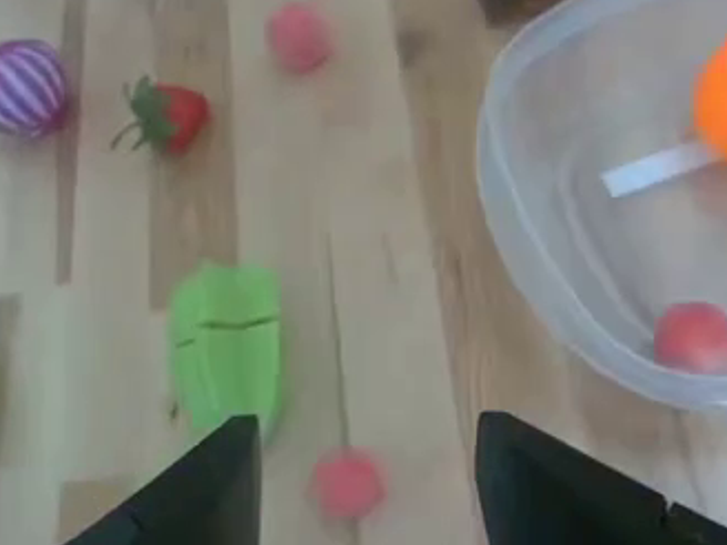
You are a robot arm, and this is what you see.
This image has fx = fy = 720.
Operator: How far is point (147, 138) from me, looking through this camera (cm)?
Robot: 36.4 cm
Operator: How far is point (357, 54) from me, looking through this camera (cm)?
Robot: 37.0 cm
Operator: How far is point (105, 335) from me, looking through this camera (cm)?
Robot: 33.3 cm
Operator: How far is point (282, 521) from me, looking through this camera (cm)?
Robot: 28.0 cm
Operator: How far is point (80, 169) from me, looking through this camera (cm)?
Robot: 38.0 cm
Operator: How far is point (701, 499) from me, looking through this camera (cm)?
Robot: 25.5 cm
